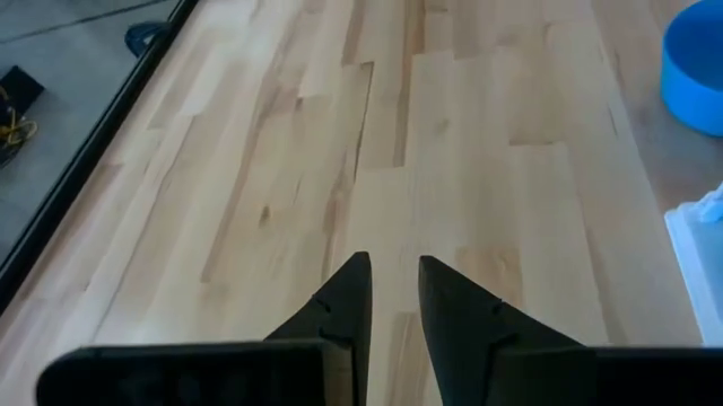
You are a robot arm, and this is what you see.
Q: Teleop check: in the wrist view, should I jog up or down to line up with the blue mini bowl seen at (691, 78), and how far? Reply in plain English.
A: Estimate: 53 mm up.
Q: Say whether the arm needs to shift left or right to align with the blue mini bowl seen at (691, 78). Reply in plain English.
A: Right, judging by the image.
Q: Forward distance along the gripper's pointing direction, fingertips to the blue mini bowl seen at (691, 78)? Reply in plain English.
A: Something like 152 mm.
